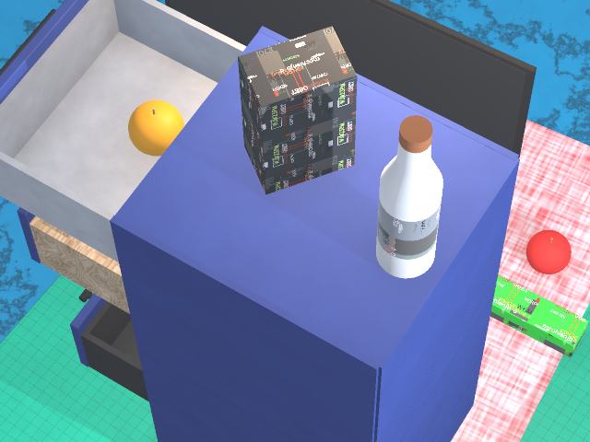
(1) Pick the farther one: the bottle at [409, 203] or the box at [537, 317].
Solution: the box
(2) Is the spot at pixel [536, 89] more remote from the camera than the spot at pixel [303, 26]?
Solution: yes
(3) Is the spot at pixel [217, 2] or is the spot at pixel [384, 134] the farther one from the camera?
Solution: the spot at pixel [217, 2]
(4) Which is the far one, the spot at pixel [278, 344] or the spot at pixel [515, 294]?
Solution: the spot at pixel [515, 294]
(5) what depth is the spot at pixel [112, 318] at
Solution: about 2.20 m
(6) What is the distance between the spot at pixel [278, 344] and the bottle at [409, 203], measured point to point?
Solution: about 0.25 m
(7) Between the spot at pixel [112, 318] and the box at [537, 317], how far is it?
Solution: about 0.60 m
(8) How far is it from the spot at pixel [303, 26] over to the spot at pixel [384, 134]?
Solution: about 0.49 m
